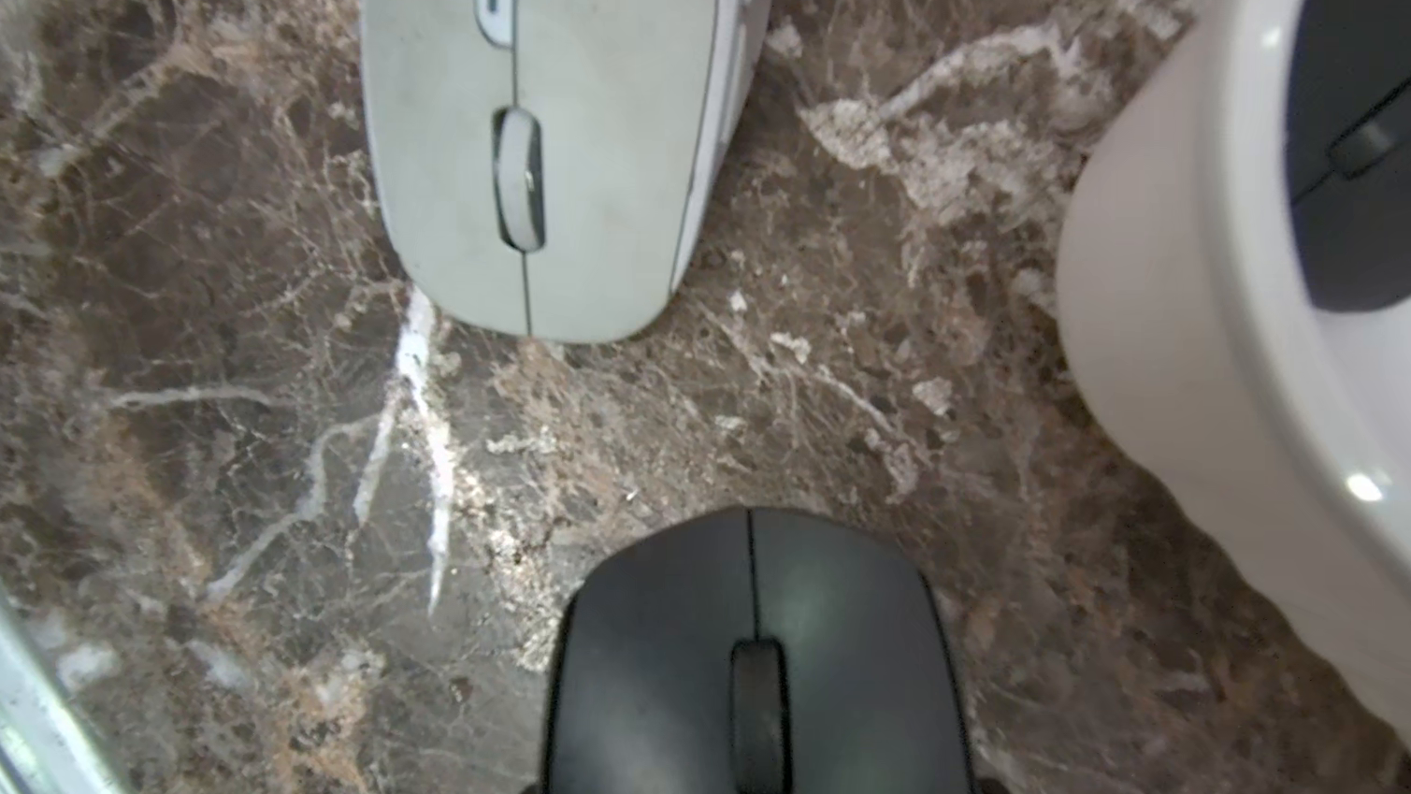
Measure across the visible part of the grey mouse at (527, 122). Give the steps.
Physical span ≈ 6.2 cm
Edge pixels: (365, 122), (738, 122)
Apparent span = 738 - 365 = 373 px
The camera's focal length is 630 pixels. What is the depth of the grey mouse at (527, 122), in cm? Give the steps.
Depth = focal length × physical span / apparent span = 630 × 6.2 / 373 = 10.5 cm
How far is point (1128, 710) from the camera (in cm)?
13.0
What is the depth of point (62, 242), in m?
0.130
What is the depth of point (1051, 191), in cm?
12.8
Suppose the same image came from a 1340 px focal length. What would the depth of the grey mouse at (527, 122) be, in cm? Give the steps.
Depth = focal length × physical span / apparent span = 1340 × 6.2 / 373 = 22.3 cm
